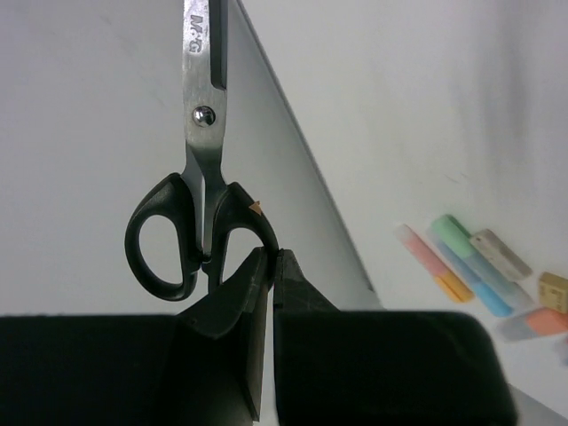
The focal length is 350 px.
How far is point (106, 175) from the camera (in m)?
0.433
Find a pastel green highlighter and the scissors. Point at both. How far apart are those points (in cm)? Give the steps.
Pastel green highlighter: at (454, 235), depth: about 33.7 cm
Scissors: at (206, 208), depth: about 13.1 cm
Gap in the image plane: about 19.6 cm
Depth gap = 33.7 - 13.1 = 20.6 cm
Distance = sqrt(gap in the image plane^2 + depth gap^2) = sqrt(19.6^2 + 20.6^2) = 28.4 cm
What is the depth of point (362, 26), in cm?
28.0
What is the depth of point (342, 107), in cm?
37.2
